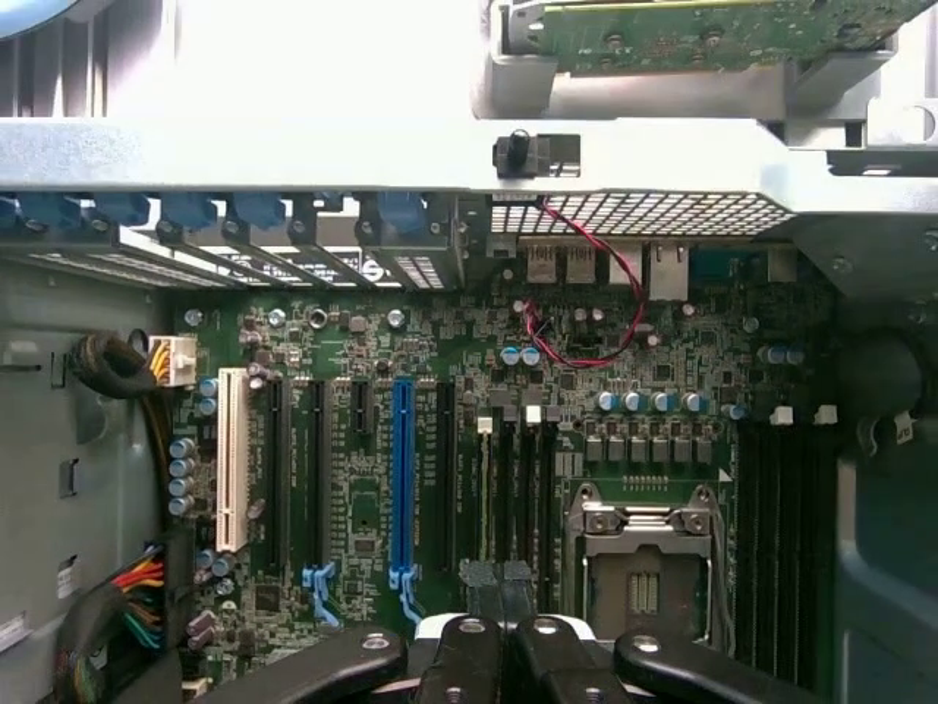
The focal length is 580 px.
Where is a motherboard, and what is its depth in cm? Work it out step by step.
Location: (383, 443)
Opposite edges: (172, 488), (736, 449)
Size in pixels = √((736 - 172)² + (488 - 449)²) = 565 px
Actual size ≈ 27.2 cm
Depth = focal length × actual size / size in pixels = 580 × 27.2 / 565 = 27.9 cm
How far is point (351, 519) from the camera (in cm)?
28.1
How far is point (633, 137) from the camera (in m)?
0.129
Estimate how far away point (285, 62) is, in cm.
30.0
